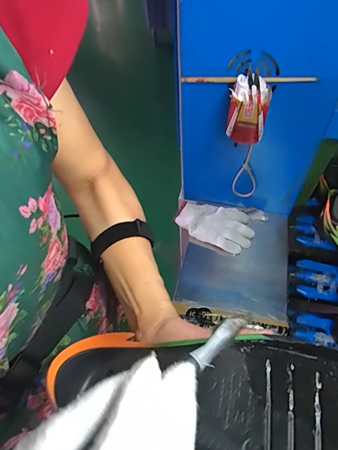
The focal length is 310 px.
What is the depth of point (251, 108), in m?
0.502
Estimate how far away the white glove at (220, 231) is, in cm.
75.0
